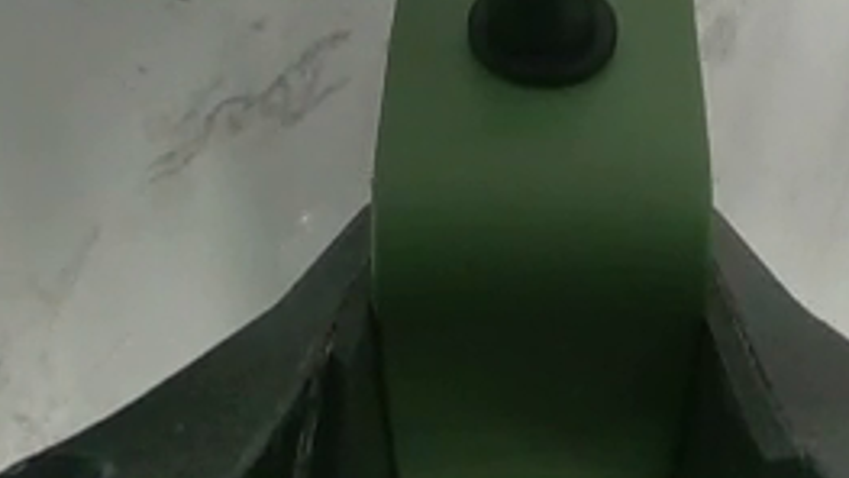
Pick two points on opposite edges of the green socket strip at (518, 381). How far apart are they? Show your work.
Actual size ≈ 2.2 cm
Edges: (382, 381), (692, 381)
Apparent size = 692 − 382 = 310 px
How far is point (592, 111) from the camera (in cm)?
10.8
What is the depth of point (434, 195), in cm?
10.1
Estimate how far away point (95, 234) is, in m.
0.20
